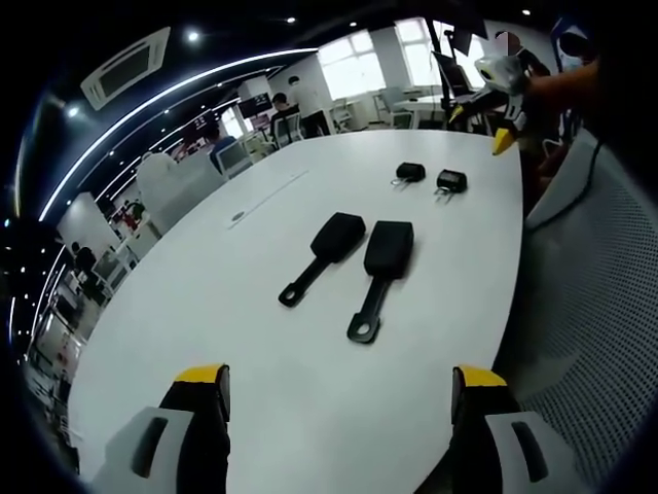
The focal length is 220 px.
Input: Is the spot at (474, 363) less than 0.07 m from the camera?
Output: No
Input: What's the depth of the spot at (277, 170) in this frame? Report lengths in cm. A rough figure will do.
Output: 69
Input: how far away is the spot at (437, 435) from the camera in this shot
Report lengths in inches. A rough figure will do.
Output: 5
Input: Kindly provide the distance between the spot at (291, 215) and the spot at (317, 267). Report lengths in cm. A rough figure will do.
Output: 18
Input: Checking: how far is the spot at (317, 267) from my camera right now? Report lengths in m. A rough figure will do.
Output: 0.28
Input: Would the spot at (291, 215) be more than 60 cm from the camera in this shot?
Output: No
